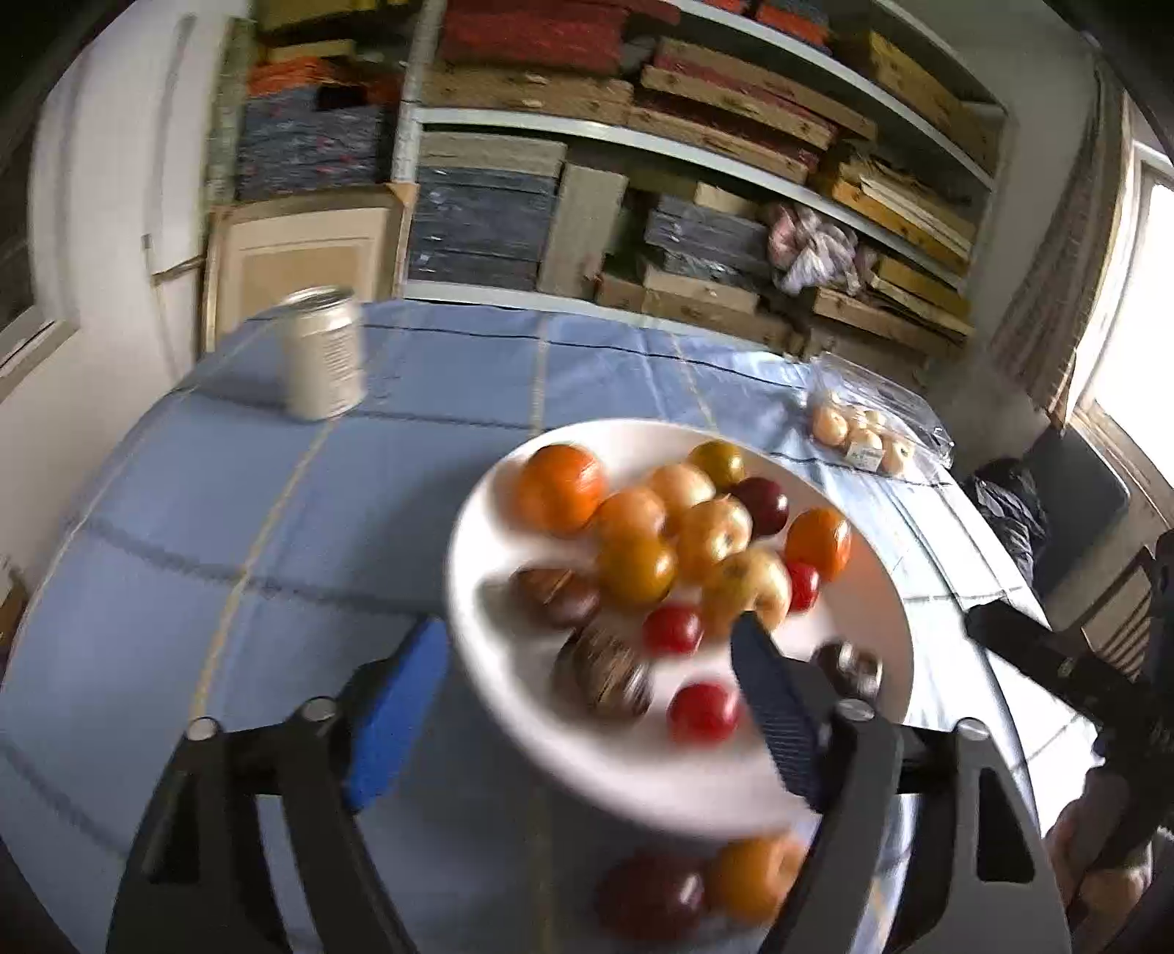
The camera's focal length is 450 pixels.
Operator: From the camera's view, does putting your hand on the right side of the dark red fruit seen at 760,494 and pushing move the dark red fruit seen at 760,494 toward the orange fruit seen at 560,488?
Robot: Yes.
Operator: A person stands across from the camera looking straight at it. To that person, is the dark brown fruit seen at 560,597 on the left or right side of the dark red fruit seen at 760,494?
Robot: Right.
